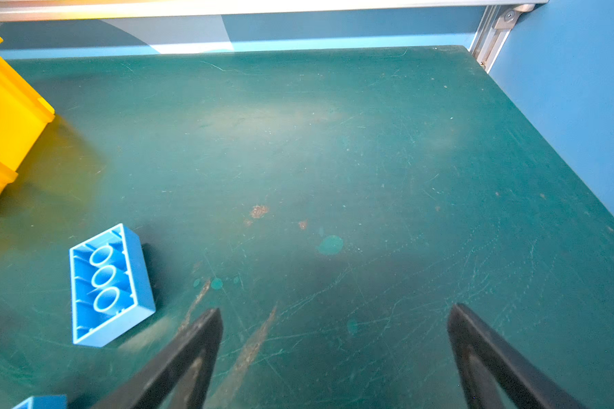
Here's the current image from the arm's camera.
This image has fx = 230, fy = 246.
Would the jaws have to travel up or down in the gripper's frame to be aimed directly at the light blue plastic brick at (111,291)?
down
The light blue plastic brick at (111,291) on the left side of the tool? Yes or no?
yes
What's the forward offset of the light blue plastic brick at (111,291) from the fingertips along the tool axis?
0.041 m
